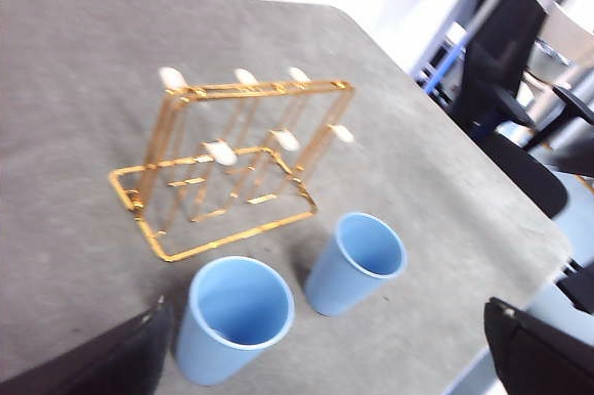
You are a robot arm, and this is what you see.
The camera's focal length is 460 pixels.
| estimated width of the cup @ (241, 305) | 0.111 metres |
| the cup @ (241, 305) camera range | 0.429 metres |
